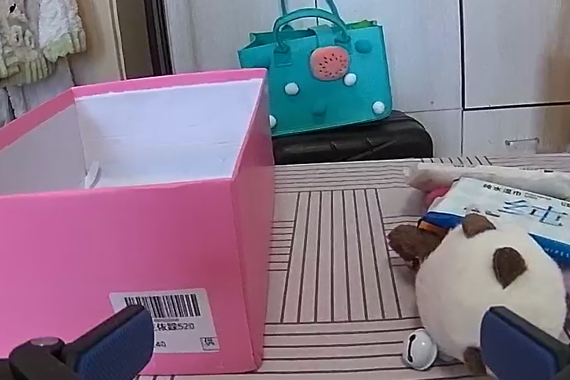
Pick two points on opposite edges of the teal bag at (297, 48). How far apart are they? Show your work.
Real size ≈ 28.5 cm
Endpoints: (238, 58), (383, 35)
Size in pixels = sqrt((383 - 238)^2 + (58 - 35)^2) = 147 px
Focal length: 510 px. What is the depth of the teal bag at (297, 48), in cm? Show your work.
Depth = focal length * real size / size in pixels = 510 * 28.5 / 147 = 98.9 cm
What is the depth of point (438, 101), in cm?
119.8
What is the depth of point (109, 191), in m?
0.203
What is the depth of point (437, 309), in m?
0.232
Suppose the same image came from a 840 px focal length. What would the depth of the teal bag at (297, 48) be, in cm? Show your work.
Depth = focal length * real size / size in pixels = 840 * 28.5 / 147 = 162.9 cm
